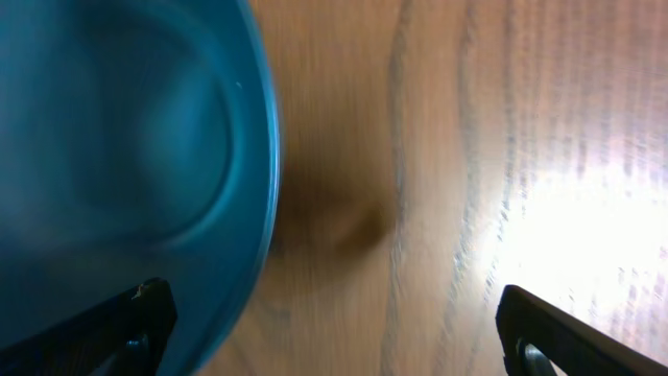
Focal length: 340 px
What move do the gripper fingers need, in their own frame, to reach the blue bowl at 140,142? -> Left by 8.2 cm, up by 2.8 cm, forward by 6.8 cm
